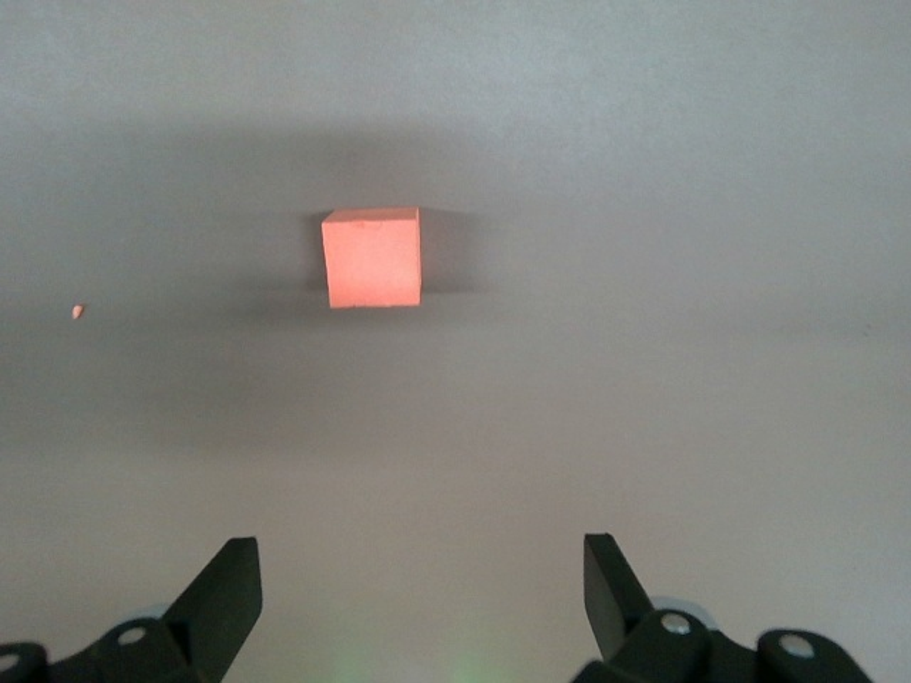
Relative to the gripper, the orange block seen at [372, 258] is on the left.
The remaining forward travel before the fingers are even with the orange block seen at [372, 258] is 21.8 centimetres.
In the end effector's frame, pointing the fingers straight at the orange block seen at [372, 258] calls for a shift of 4.5 centimetres left and 9.2 centimetres up.
